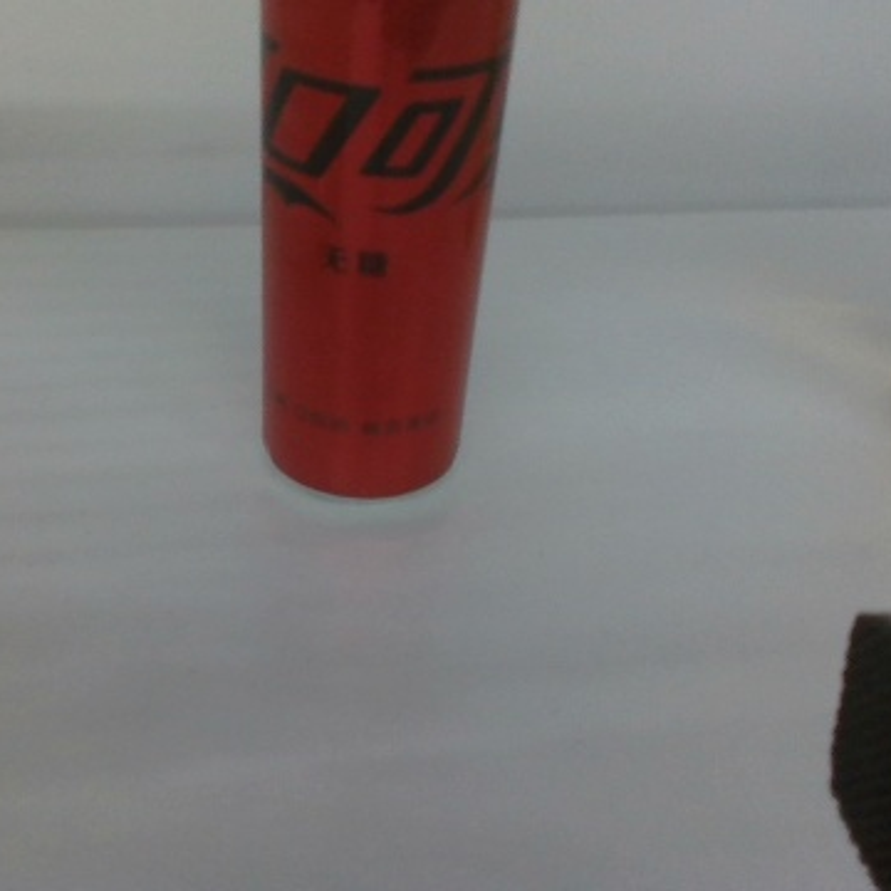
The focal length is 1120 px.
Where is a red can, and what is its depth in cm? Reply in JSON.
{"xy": [384, 87], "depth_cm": 23.2}
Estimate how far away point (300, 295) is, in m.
0.268
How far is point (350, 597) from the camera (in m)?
0.278
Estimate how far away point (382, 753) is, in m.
0.242
